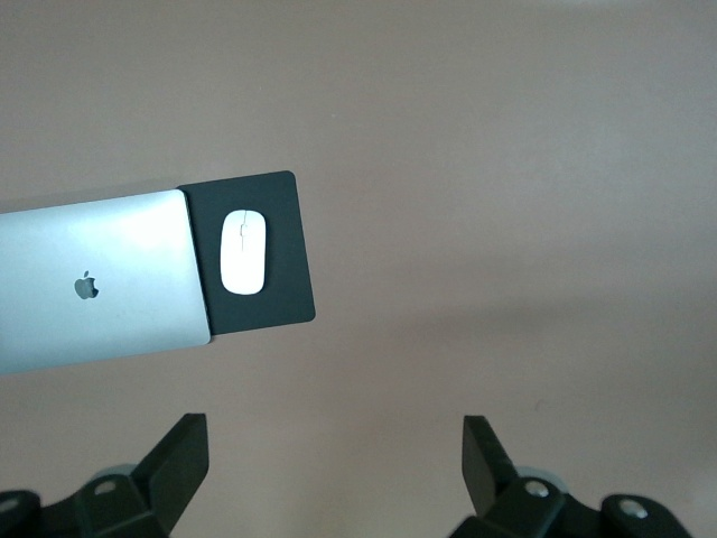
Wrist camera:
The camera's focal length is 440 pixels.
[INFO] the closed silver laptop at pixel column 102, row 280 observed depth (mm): 575
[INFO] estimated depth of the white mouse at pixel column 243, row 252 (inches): 22.5
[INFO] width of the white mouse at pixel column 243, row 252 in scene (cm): 5.7
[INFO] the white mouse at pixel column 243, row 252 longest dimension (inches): 4.4
